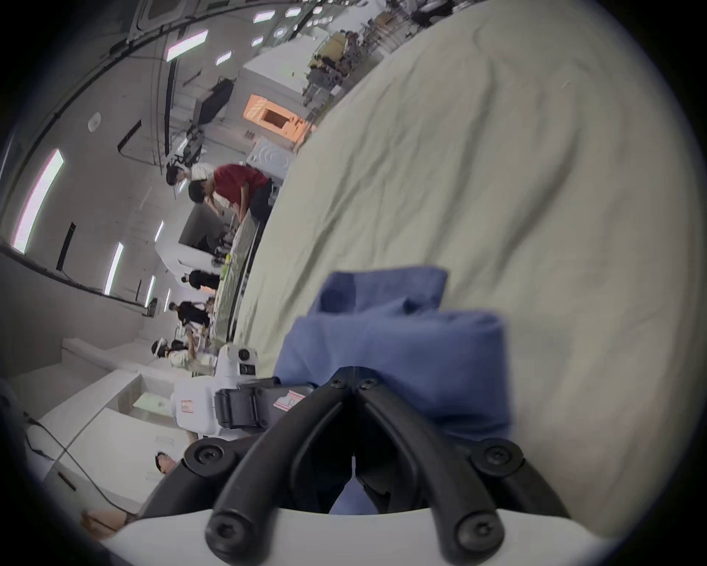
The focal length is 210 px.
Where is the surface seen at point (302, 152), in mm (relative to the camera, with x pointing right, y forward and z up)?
(-251, 895, 653)

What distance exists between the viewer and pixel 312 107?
190.58 inches

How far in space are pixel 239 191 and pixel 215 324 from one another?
1231 mm

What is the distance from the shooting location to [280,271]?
455 millimetres

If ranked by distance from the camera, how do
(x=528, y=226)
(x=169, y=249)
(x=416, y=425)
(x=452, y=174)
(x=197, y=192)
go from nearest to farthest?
(x=416, y=425), (x=528, y=226), (x=452, y=174), (x=197, y=192), (x=169, y=249)

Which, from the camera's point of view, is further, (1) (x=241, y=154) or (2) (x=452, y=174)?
(1) (x=241, y=154)

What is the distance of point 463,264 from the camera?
12.6 cm

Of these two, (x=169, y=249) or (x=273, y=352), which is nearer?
(x=273, y=352)

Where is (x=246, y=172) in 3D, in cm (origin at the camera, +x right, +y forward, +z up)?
(-102.3, 166.0, 106.2)

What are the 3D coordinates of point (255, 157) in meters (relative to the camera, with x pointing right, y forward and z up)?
(-1.250, 2.183, 1.618)

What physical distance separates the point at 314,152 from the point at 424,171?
62.0 centimetres

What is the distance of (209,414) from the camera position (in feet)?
0.500

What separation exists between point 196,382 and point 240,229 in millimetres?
1785

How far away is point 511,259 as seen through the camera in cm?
10.0

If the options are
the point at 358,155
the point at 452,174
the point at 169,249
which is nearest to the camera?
the point at 452,174

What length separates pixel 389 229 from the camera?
196 millimetres

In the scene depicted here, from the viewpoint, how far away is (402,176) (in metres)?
0.204

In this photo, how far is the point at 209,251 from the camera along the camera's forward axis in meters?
5.658

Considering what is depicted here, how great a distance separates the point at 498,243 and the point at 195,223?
789.9 centimetres

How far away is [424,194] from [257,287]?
60.0 cm

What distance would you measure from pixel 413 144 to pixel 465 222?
0.138 m

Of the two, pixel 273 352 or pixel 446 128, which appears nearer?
pixel 446 128

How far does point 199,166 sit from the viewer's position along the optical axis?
1569mm
